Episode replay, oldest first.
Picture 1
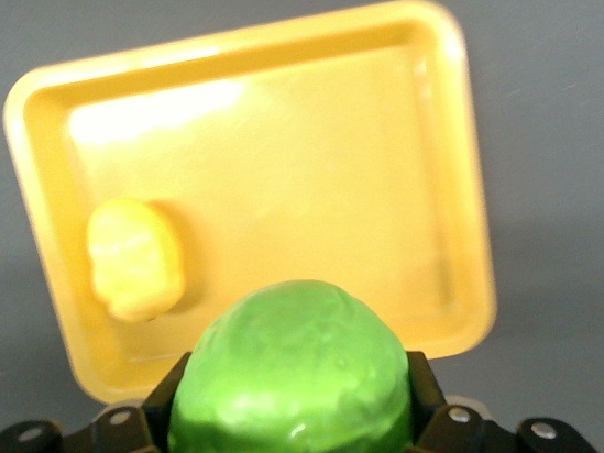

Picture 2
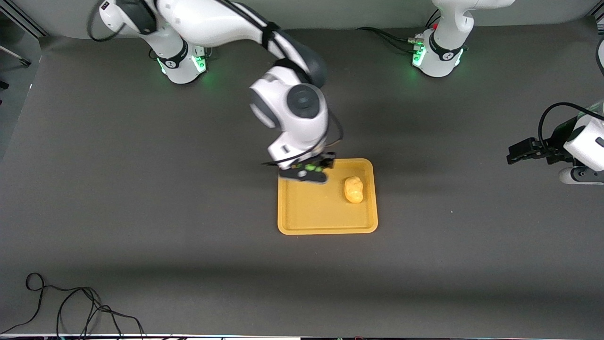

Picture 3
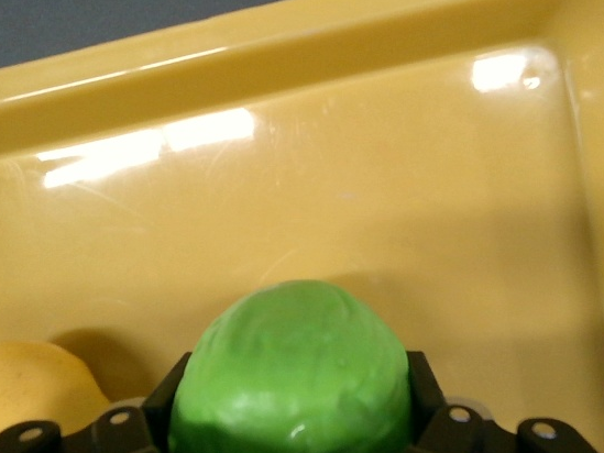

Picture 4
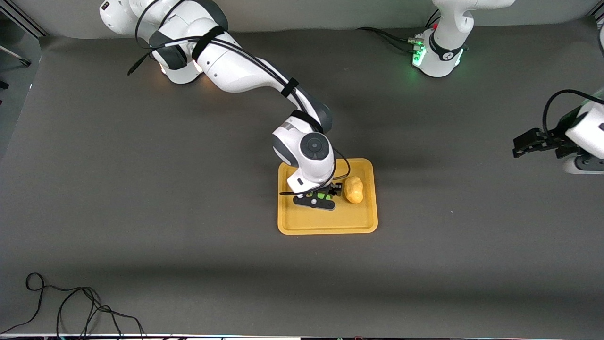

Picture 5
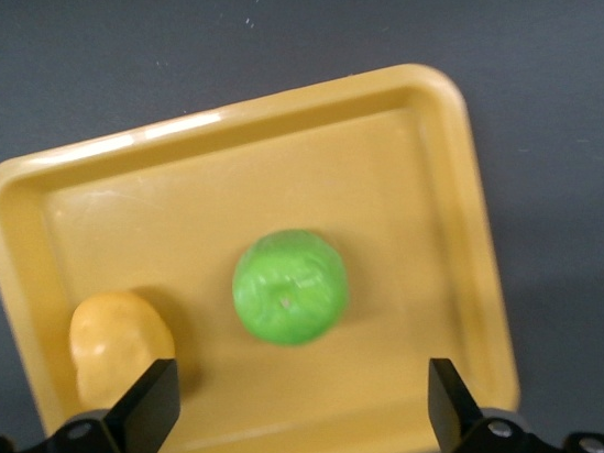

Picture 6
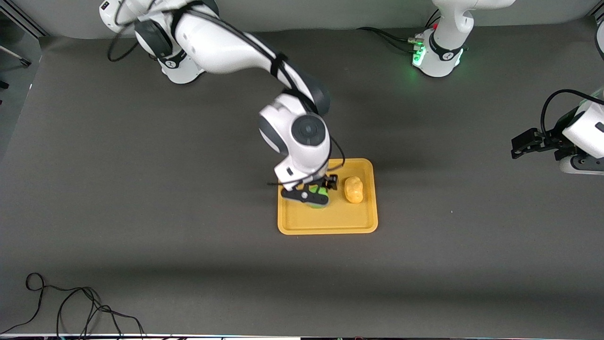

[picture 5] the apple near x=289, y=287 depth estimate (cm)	23
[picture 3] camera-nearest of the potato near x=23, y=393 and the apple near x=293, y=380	apple
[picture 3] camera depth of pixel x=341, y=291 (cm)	14
